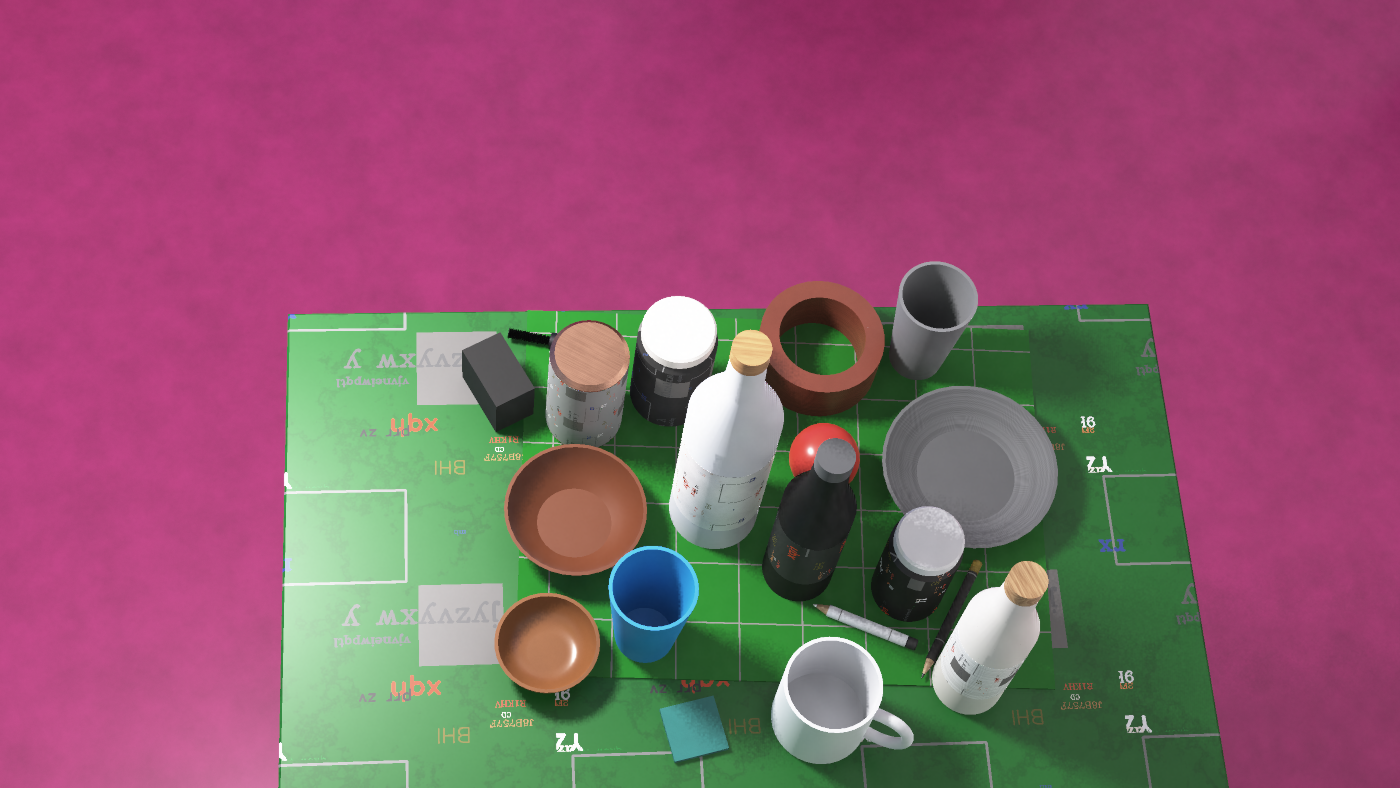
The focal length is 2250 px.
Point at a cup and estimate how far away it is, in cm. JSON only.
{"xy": [934, 307], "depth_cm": 197.8}
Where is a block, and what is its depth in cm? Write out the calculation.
Position in the image: (498, 382)
Edges: (475, 344), (520, 419)
Size in the image = √((520 − 475)² + (419 − 344)²) = 87 px
True size ≈ 7.4 cm
Depth = focal length × true size / size in the image = 2250 × 7.4 / 87 = 191.4 cm
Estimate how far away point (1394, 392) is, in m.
3.075
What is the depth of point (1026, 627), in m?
1.724
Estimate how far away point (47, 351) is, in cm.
292.0
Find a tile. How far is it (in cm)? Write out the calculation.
Position in the image: (694, 729)
Edges: (667, 736), (721, 722)
Size in the image = √((721 − 667)² + (736 − 722)²) = 56 px
True size ≈ 4.6 cm
Depth = focal length × true size / size in the image = 2250 × 4.6 / 56 = 184.8 cm
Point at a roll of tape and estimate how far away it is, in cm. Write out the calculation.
Position in the image: (835, 315)
Edges: (815, 281), (831, 414)
Size in the image = √((831 − 815)² + (414 − 281)²) = 134 px
True size ≈ 11.8 cm
Depth = focal length × true size / size in the image = 2250 × 11.8 / 134 = 198.1 cm
